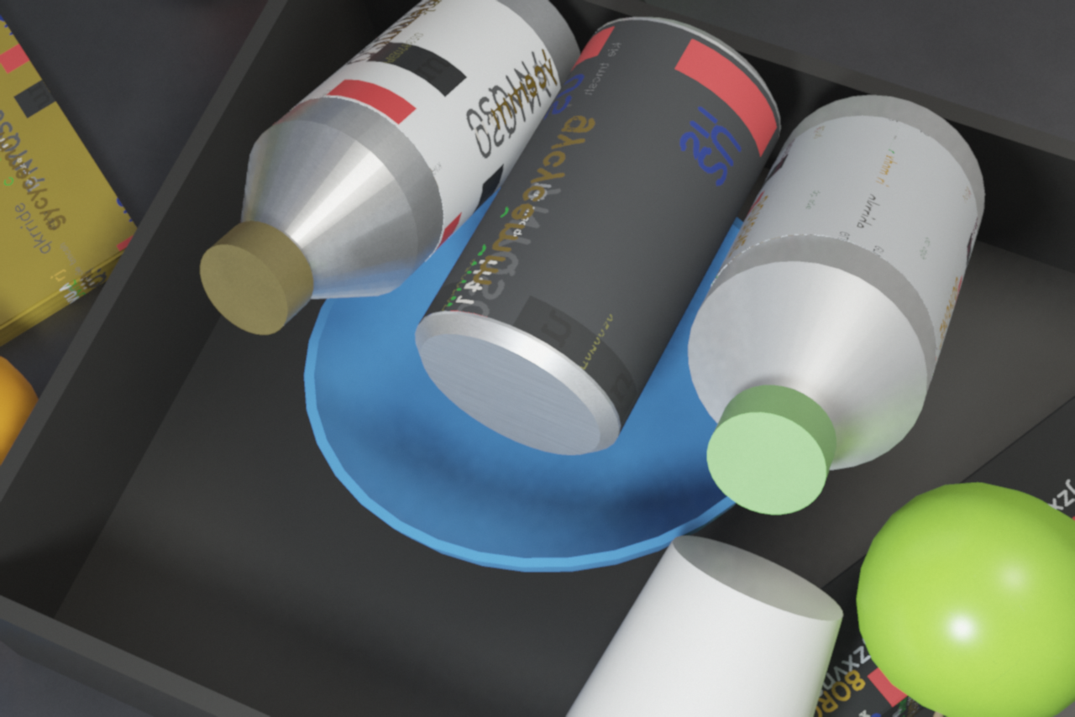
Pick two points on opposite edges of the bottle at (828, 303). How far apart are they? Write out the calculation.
Physical size ≈ 6.3 cm
Opposite edges: (727, 253), (937, 358)
Size in the image = √((937 - 727)² + (358 - 253)²) = 235 px
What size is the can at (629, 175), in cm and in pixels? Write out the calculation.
Physical size ≈ 13.3 cm
Opposite edges: (492, 428), (707, 33)
Size in the image = √((707 - 492)² + (428 - 33)²) = 450 px
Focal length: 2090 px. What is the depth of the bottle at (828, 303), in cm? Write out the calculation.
Depth = focal length · physical size / size in the image = 2090 · 6.3 / 235 = 56.0 cm
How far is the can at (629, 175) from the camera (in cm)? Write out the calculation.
Depth = focal length · physical size / size in the image = 2090 · 13.3 / 450 = 61.8 cm
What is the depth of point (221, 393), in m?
0.713
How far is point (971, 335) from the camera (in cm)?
68.8
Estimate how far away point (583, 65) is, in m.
0.631
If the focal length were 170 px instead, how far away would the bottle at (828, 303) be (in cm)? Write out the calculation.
Depth = focal length · physical size / size in the image = 170 · 6.3 / 235 = 4.6 cm
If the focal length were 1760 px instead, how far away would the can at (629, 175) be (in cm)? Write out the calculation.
Depth = focal length · physical size / size in the image = 1760 · 13.3 / 450 = 52.0 cm
